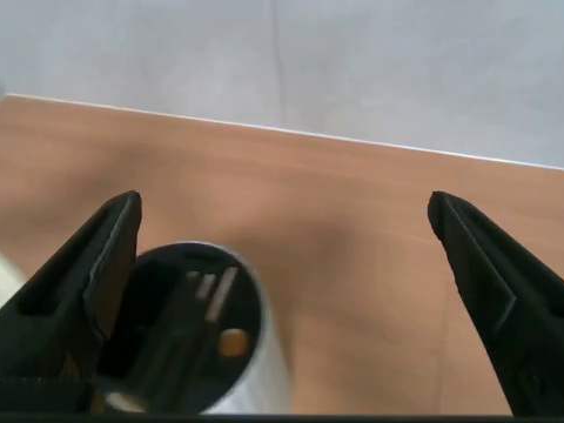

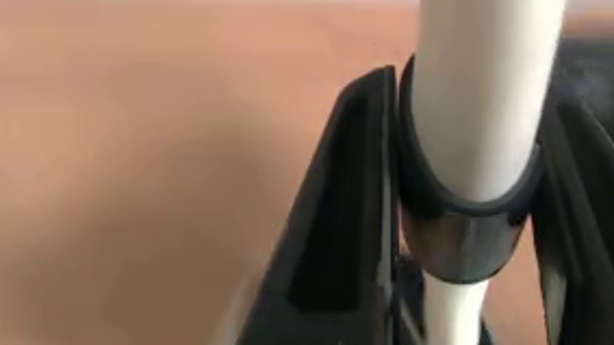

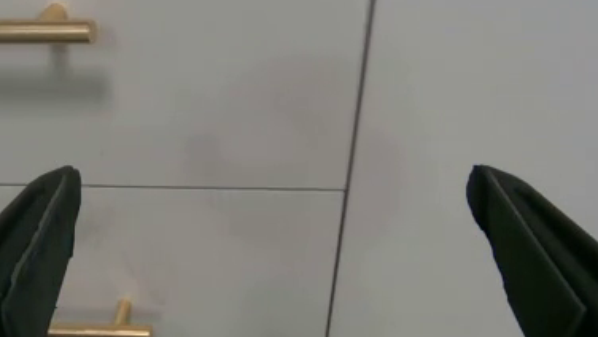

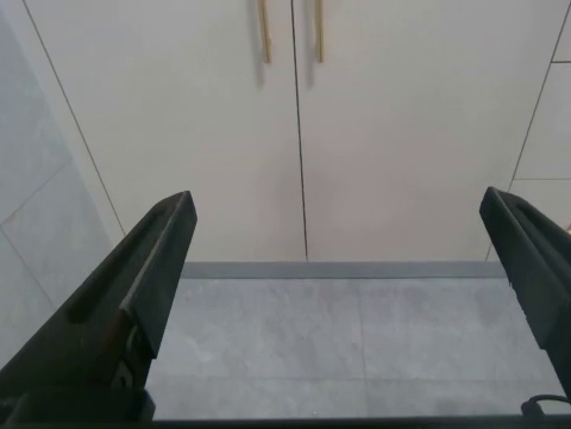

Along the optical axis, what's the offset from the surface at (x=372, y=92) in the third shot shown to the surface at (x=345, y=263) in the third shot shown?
9.3 cm
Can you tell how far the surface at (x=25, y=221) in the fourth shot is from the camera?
65.8 cm
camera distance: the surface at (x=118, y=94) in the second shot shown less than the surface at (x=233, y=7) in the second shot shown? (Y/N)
Y
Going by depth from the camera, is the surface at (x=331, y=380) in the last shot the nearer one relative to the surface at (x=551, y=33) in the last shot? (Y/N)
N
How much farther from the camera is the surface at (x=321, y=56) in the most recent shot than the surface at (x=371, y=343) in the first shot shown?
16.1 cm
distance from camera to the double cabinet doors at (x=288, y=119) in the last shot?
70.2 cm
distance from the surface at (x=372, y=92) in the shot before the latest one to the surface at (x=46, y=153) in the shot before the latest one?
20.5 cm
